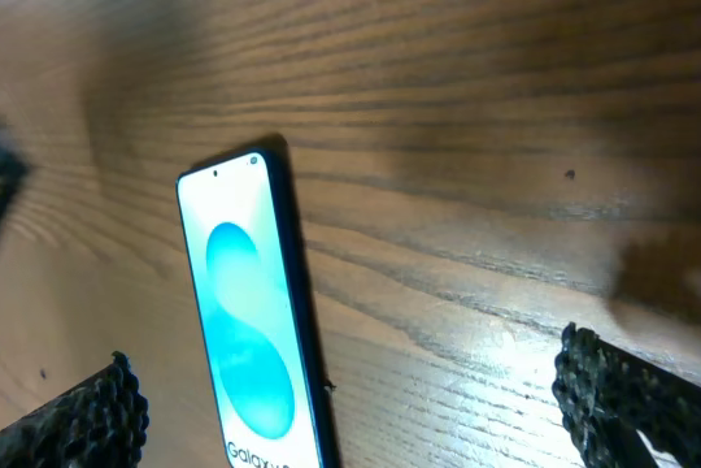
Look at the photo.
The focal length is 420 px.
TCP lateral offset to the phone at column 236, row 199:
4.2 centimetres to the left
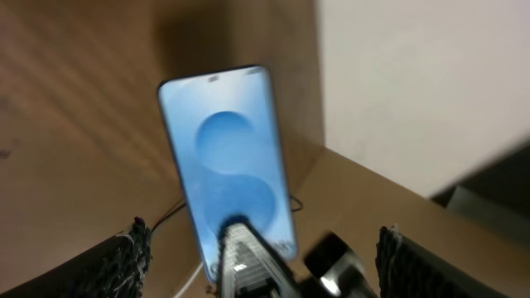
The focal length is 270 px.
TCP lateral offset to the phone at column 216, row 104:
3.3 centimetres to the left
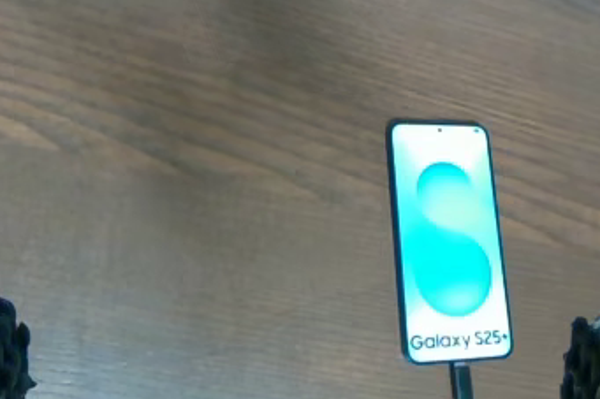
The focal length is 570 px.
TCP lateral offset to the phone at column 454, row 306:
10.0 centimetres to the right
